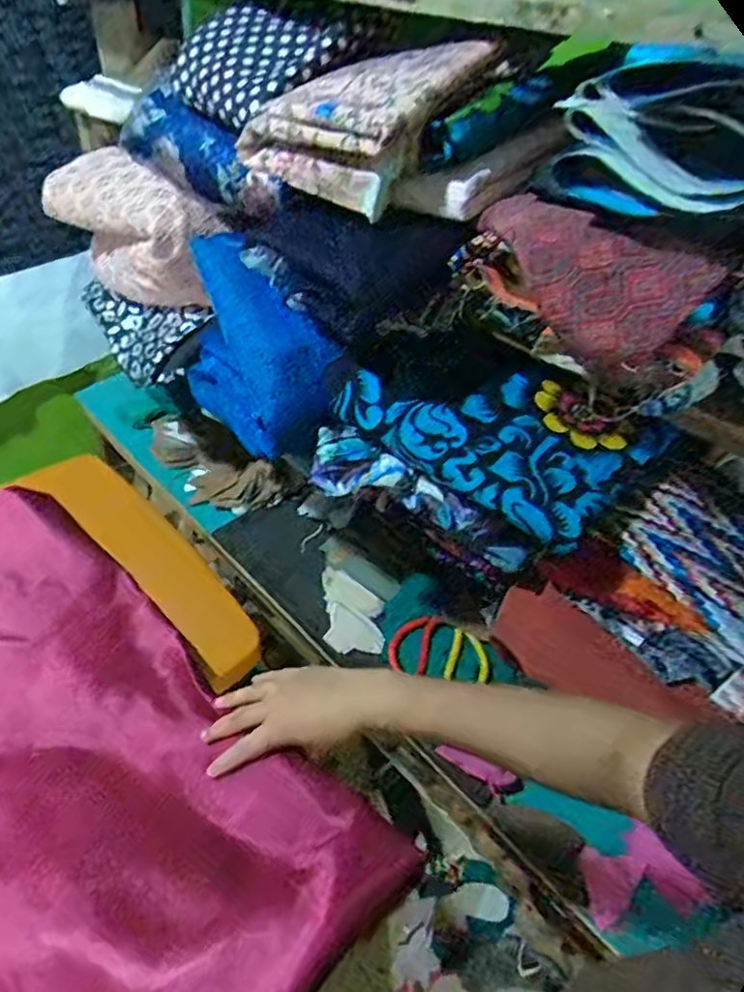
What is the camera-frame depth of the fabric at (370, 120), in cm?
55.2
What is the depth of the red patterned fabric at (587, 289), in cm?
44.3
